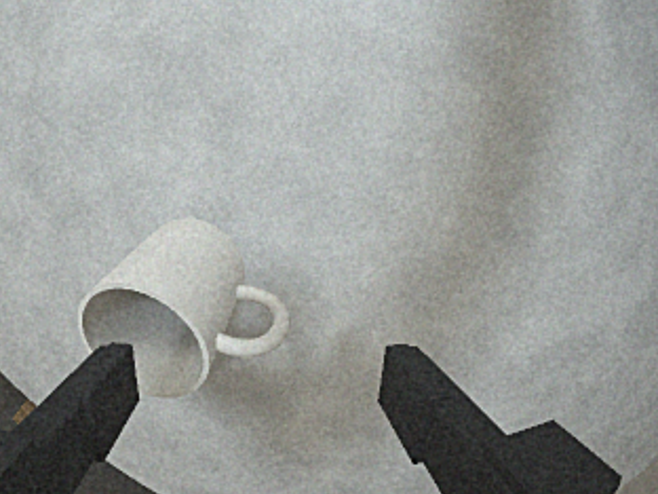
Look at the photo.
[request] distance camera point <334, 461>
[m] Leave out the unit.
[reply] 0.344
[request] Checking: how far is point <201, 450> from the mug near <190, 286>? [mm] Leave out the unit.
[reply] 284
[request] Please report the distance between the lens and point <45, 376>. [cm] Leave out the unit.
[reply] 30.3
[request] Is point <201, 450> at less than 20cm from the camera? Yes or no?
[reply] No
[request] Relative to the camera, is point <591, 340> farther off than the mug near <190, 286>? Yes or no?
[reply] Yes
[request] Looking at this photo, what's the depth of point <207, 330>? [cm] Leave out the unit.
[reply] 16.4
